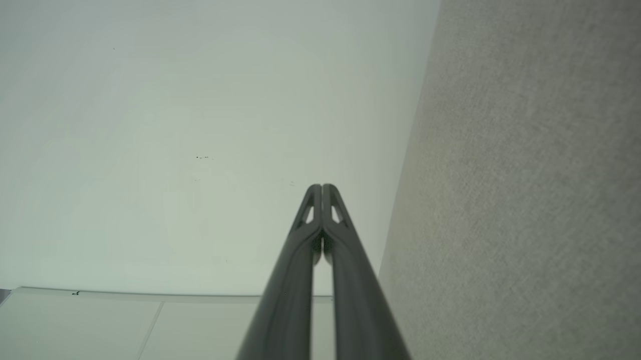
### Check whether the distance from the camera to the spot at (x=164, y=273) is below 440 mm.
no

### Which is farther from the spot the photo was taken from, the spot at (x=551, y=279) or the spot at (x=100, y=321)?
The spot at (x=100, y=321) is the more distant one.

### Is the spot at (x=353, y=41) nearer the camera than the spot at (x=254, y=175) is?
yes

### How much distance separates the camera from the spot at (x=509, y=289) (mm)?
Around 175 mm.

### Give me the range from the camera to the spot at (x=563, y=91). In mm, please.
It's about 134 mm away.

